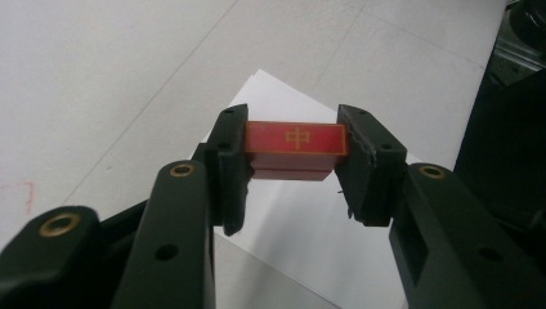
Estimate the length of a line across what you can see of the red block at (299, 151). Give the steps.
Real size ≈ 3.2 cm
Endpoints: (247, 149), (348, 153)
Apparent size = √((348 − 247)² + (153 − 149)²) = 101 px
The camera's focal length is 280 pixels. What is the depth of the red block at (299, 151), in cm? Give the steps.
Distance = focal length × real size ÷ apparent size = 280 × 3.2 ÷ 101 = 8.9 cm
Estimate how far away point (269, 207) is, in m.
0.168
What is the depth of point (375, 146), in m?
0.076
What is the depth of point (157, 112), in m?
0.188
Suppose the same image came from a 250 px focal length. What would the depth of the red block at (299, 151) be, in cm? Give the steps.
Distance = focal length × real size ÷ apparent size = 250 × 3.2 ÷ 101 = 7.9 cm
